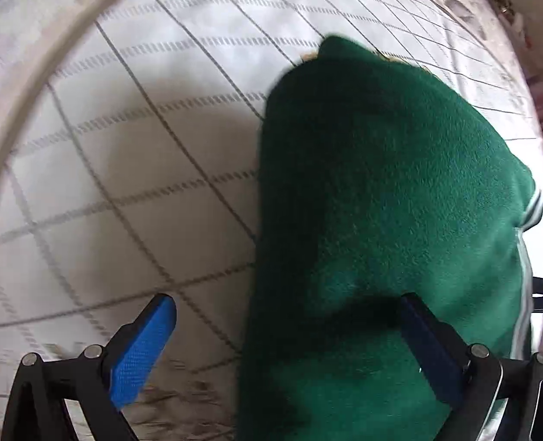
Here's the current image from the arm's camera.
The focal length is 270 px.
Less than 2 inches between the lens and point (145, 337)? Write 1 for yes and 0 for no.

0

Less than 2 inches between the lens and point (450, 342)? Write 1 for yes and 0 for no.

0

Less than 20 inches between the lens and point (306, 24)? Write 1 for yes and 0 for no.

1

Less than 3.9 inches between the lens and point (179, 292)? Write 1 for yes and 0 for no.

0

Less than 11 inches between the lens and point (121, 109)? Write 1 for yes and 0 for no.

1

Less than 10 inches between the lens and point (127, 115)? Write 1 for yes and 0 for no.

1

